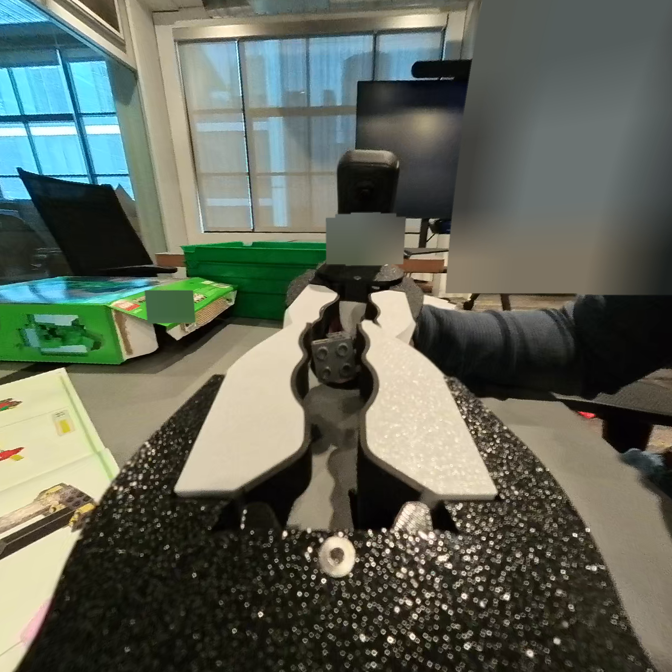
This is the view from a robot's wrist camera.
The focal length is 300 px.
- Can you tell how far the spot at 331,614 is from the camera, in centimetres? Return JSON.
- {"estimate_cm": 4.2}
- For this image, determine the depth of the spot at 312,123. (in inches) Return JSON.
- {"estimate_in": 145.3}
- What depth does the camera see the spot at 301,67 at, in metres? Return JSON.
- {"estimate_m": 3.536}
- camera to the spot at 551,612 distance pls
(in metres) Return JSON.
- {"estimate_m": 0.043}
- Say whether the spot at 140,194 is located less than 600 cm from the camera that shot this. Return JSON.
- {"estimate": true}
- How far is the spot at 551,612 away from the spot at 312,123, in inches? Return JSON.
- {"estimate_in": 175.7}
